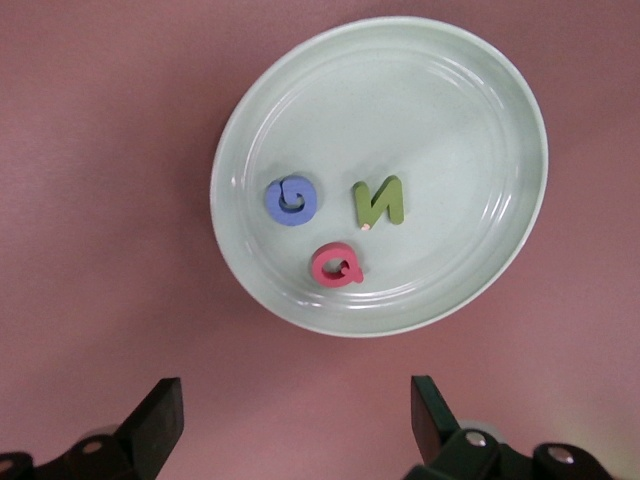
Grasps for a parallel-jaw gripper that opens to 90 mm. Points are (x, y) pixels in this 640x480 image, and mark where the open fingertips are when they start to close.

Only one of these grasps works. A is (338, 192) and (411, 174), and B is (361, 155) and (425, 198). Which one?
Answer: A

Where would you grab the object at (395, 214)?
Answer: [[337, 209], [417, 193]]

